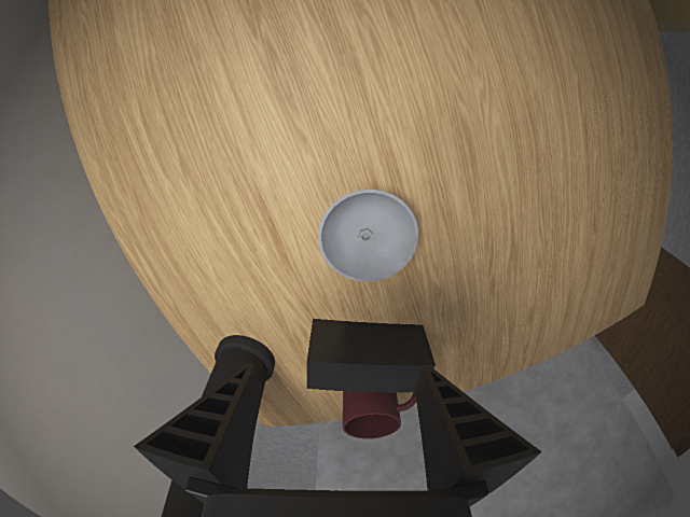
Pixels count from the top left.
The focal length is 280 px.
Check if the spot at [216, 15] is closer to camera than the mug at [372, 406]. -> yes
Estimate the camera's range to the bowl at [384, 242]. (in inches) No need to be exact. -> Looks like 11 inches.
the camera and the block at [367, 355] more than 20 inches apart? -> no
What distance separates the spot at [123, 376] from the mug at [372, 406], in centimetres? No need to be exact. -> Close to 51 centimetres.
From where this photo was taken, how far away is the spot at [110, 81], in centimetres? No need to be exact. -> Maybe 19 centimetres.
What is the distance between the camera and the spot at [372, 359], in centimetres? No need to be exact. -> 29 centimetres, roughly.
